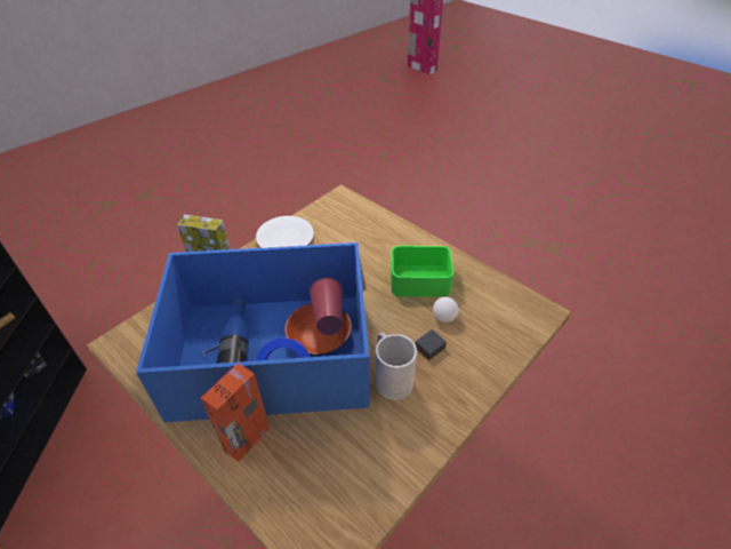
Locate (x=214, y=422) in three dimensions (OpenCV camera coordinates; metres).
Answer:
(-0.256, 0.250, 0.880)

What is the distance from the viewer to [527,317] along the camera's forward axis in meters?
1.187

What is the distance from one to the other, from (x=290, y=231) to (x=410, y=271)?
0.348m

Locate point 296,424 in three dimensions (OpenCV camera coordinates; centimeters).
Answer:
(-13.4, 29.0, 100.4)

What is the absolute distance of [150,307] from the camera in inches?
47.99

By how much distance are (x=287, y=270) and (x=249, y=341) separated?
17.6 cm

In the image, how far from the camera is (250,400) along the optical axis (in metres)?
0.895

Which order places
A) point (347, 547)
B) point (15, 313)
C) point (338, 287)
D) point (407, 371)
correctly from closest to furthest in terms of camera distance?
point (347, 547)
point (407, 371)
point (338, 287)
point (15, 313)

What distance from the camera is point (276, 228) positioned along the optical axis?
140.4 centimetres

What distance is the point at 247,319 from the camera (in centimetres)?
118.6

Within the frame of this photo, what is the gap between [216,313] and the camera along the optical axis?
3.932 feet

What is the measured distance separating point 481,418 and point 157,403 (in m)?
0.613

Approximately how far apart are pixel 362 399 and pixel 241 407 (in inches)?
9.46

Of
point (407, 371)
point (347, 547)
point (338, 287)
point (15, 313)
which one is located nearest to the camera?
point (347, 547)

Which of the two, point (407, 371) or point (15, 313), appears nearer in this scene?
point (407, 371)

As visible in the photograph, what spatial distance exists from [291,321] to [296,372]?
236mm

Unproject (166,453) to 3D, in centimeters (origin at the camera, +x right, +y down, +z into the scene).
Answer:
(-75.1, 67.3, 196.1)

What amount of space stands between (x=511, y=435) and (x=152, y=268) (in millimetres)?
1891

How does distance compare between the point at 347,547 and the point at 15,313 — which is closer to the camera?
the point at 347,547

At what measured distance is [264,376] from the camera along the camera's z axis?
0.926m

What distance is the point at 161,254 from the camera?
2.732 meters

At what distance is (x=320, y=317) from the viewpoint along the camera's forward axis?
104.6cm
